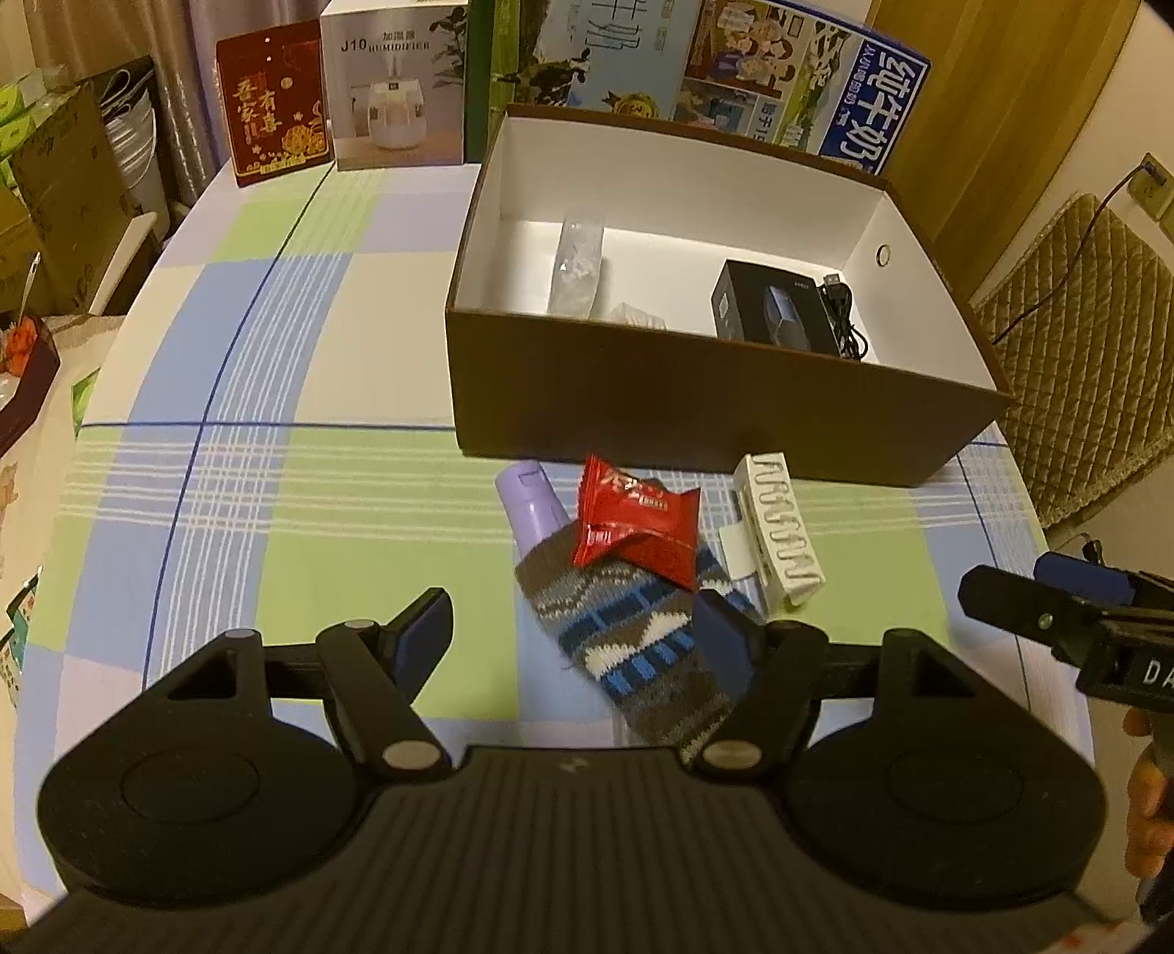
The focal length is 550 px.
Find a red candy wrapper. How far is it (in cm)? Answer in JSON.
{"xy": [629, 518], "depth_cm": 23.9}
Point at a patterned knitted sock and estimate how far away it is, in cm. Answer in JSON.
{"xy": [613, 617], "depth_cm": 24.5}
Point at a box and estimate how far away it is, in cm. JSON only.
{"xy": [687, 200], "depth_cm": 42.8}
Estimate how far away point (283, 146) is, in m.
0.43
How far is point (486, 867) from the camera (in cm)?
4.3
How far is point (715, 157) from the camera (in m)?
0.39
